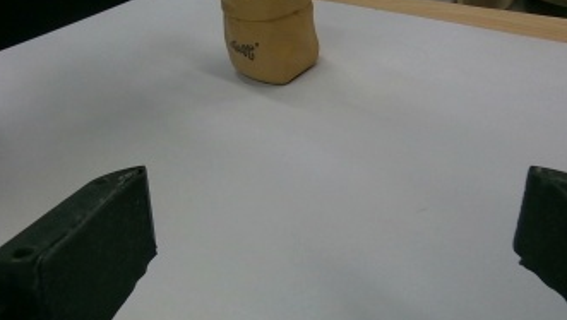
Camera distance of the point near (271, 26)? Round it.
About 29 centimeters.

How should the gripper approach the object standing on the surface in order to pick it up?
It should place its fingers on opposite sides of the object and close them gently, as the object may be soft or easily creased.

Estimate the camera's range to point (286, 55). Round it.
About 30 centimeters.

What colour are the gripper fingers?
The gripper fingers are very dark, close to black.

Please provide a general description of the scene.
The photo shows a mostly empty, pale work surface with a single tan, bag-like object near the top, which is partly cut off by the edge of the frame. Two dark gripper fingers are visible at the left and right sides. A strip that looks like light wood runs along the upper right edge.

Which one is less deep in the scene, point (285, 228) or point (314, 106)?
Point (285, 228).

